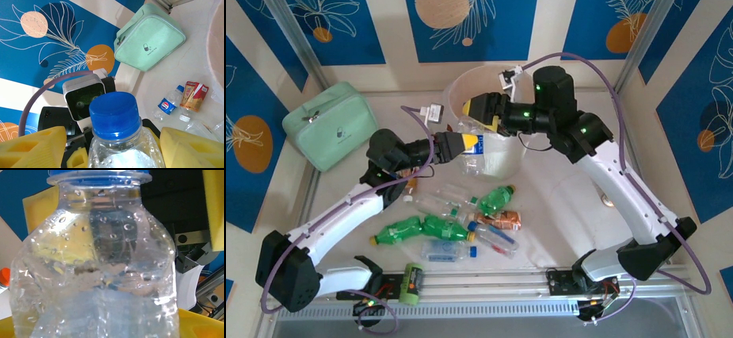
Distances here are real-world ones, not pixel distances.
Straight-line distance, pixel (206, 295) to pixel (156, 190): 31 inches.
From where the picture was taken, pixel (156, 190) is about 5 inches away.
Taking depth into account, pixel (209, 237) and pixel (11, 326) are 5 inches apart.
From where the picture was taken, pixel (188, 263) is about 10 inches away.
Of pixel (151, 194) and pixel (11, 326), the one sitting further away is pixel (151, 194).
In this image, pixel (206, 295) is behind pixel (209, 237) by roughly 27 inches.
